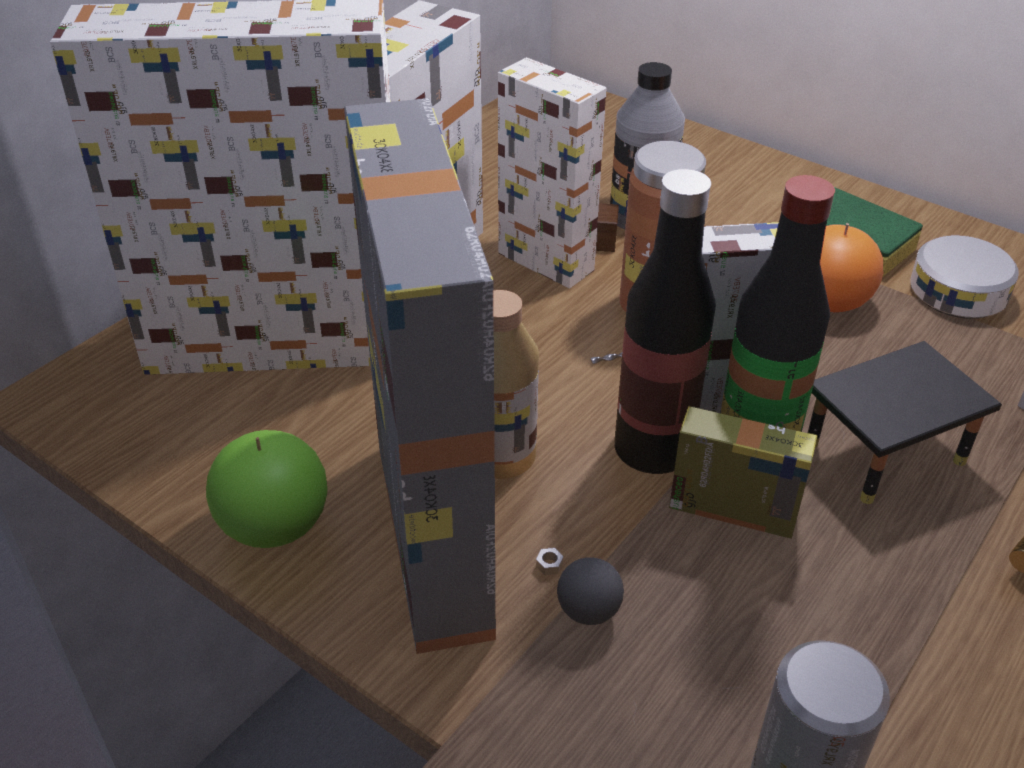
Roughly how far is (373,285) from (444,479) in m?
0.113

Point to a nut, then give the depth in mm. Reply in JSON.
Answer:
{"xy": [549, 556], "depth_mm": 757}

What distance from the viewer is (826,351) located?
92.7cm

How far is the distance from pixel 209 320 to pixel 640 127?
41.7 cm

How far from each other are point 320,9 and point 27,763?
40.72 inches

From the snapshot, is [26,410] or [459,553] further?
[26,410]

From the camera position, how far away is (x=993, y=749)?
0.653 metres

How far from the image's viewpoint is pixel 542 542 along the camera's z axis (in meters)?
0.771

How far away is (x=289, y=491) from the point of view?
724mm

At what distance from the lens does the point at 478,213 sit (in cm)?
104.1

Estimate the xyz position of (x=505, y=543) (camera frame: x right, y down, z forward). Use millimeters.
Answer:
(-5, 111, 770)

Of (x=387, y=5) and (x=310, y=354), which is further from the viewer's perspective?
(x=387, y=5)

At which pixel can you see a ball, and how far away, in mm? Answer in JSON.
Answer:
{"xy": [590, 591], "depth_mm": 689}

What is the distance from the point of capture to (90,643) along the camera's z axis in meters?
1.098

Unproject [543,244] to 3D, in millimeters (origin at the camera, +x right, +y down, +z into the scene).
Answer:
(28, -125, 988)

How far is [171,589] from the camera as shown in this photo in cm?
116.5

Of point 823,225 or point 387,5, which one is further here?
point 387,5

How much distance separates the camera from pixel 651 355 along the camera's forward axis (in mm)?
751

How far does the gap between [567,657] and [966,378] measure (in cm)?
36.3
